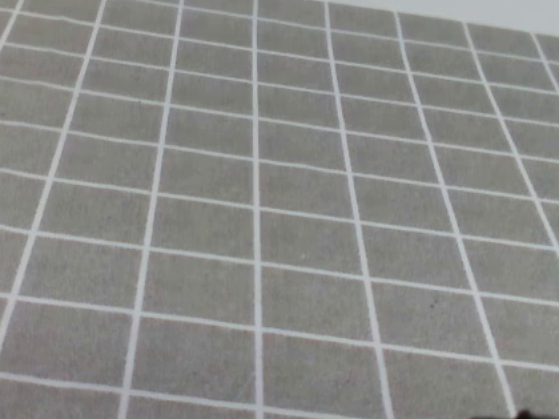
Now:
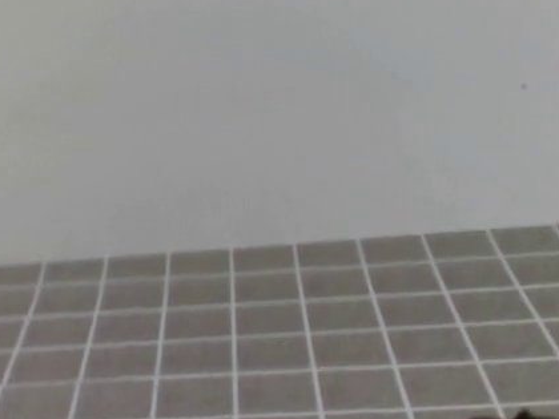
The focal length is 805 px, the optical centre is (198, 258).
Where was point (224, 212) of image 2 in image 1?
out of view
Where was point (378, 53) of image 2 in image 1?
out of view
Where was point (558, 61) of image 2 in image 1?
out of view
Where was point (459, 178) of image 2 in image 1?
out of view
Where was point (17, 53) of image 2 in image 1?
out of view
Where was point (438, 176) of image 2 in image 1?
out of view
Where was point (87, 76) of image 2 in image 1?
out of view
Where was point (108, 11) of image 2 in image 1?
out of view
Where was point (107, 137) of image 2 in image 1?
out of view
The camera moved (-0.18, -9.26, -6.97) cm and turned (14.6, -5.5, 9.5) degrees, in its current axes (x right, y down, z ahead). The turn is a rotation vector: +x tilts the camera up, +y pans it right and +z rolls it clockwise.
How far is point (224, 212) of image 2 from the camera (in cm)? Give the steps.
Same point in image 1: out of view, so can't triangulate
Estimated depth: about 56.5 cm
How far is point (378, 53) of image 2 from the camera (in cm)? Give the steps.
Same point in image 1: out of view, so can't triangulate
Estimated depth: about 50.9 cm
